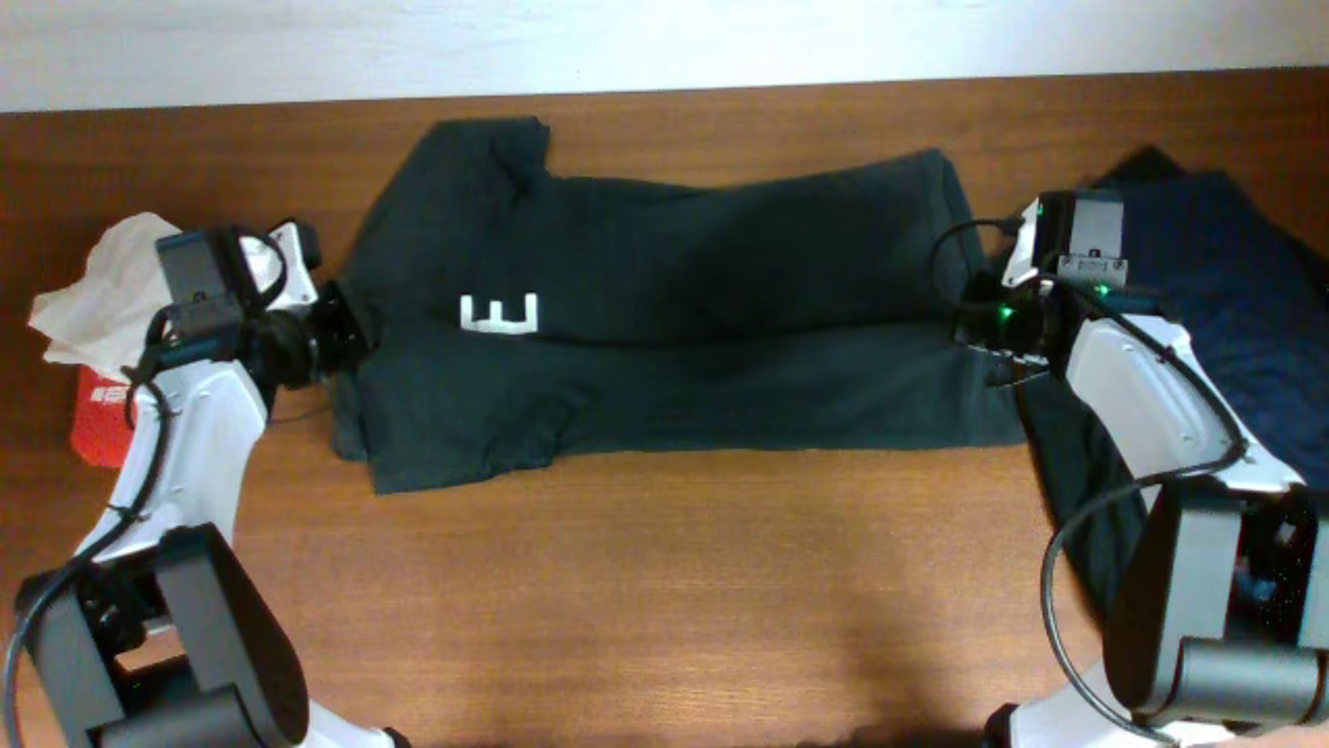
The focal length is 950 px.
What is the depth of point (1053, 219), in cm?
71.9
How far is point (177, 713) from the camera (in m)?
0.45
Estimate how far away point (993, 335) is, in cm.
81.7
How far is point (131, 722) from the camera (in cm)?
45.1
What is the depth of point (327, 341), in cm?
77.2
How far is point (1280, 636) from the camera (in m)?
0.47
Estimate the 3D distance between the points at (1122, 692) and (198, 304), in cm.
63.6
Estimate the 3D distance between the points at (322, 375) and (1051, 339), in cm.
57.6
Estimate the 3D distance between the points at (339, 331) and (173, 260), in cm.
14.8
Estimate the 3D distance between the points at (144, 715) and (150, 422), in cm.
18.0
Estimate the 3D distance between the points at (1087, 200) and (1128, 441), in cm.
21.1
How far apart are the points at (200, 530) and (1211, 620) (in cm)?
49.0
